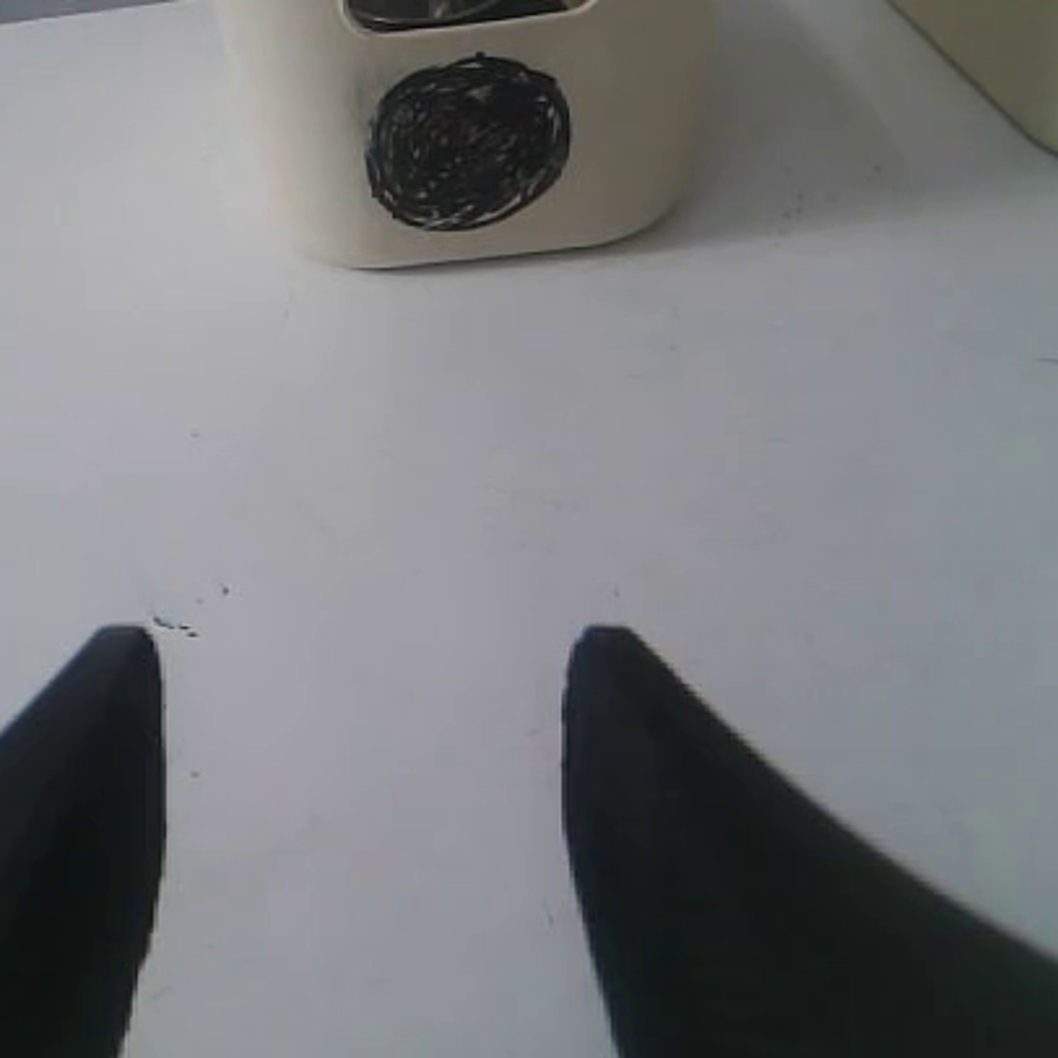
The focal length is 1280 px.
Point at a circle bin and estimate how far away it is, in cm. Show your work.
Location: (526, 128)
Edge pixels: (224, 38), (708, 38)
Size in the image = 708 - 224 = 484 px
Real size ≈ 15.5 cm
Depth = focal length * real size / size in the image = 1280 * 15.5 / 484 = 41.0 cm
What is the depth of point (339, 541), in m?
0.348
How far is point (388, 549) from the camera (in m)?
0.344
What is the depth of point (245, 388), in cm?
40.9
